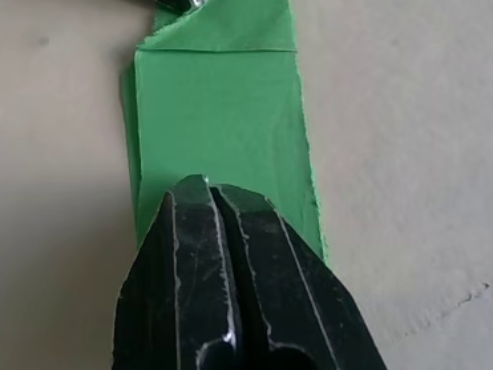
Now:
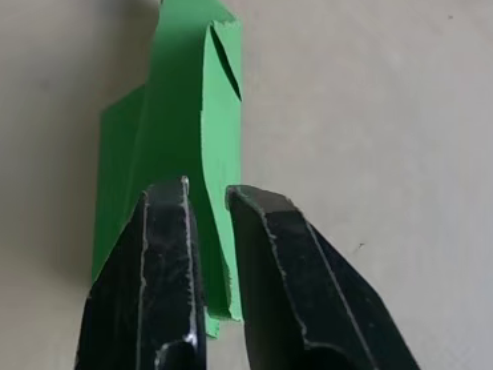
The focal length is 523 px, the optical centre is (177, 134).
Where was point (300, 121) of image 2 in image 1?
[426, 25]
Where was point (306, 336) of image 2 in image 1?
on the gripper
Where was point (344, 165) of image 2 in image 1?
out of view
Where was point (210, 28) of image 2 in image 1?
moved
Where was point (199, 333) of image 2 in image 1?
on the gripper
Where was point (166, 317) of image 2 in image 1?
on the gripper
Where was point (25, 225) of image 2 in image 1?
[26, 258]
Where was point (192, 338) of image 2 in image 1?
on the gripper
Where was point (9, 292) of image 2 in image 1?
out of view
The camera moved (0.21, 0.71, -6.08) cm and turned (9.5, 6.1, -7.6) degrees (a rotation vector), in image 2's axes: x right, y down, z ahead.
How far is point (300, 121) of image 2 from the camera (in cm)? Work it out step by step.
Match in image 1: (426, 25)
Lens distortion: small
Without the rotation = (426, 25) rotated by (-9.5, -6.1, 7.6) degrees = (363, 144)
Parallax in x = 363 - 300 = 63 px
Pixels from centre = 363 - 177 = 186 px
Depth = (focal length × move right - pixels from centre × move ahead) / parallax = (523 × 0.21 - 186 × (-6.08)) / 63 = (109.83 - (-1130.88)) / 63 = 1240.71 / 63 = 19.7 cm
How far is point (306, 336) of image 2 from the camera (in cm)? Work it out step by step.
Match in image 1: it moves with the camera, so can't triangulate
Depth ≈ 5.9 cm
